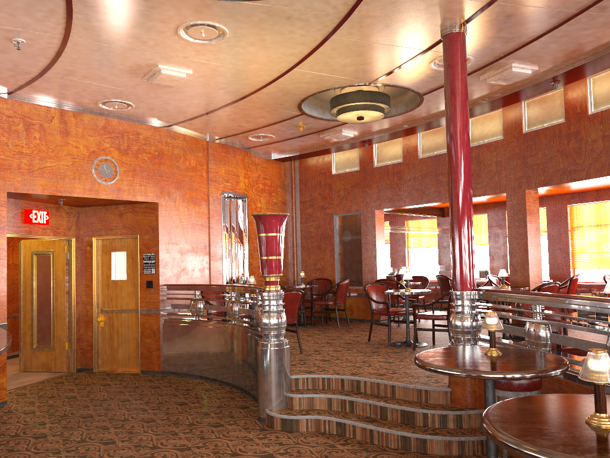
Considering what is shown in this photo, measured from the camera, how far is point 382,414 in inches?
184

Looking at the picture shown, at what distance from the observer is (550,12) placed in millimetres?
4495

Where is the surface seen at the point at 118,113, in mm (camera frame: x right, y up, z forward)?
(-2522, 1656, 7134)

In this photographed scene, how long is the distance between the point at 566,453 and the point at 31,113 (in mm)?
6703

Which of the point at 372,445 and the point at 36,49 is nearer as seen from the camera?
the point at 372,445

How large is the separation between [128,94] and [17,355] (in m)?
5.62

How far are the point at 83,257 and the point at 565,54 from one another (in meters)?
6.88

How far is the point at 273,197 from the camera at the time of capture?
33.8 ft

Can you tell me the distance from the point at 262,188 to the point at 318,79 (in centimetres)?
419

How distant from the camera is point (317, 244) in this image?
10.6 metres

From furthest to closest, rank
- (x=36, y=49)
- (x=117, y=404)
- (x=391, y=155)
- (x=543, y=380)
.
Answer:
(x=391, y=155) → (x=117, y=404) → (x=36, y=49) → (x=543, y=380)

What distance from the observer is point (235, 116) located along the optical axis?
7433 mm

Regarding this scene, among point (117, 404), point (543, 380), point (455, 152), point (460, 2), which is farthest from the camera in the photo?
point (117, 404)

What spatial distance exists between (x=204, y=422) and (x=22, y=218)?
3.86 meters

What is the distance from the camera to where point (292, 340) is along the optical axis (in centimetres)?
774

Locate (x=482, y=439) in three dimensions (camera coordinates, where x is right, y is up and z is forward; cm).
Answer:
(139, -159, 414)

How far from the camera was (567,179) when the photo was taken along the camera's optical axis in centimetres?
673

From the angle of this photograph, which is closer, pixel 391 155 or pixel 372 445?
pixel 372 445

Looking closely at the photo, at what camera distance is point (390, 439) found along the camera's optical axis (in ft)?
14.3

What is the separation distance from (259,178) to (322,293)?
2511 mm

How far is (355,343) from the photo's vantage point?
23.8 ft

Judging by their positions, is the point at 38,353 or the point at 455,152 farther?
the point at 38,353

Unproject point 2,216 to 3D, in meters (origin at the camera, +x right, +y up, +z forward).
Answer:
(-3.49, 0.23, 6.11)
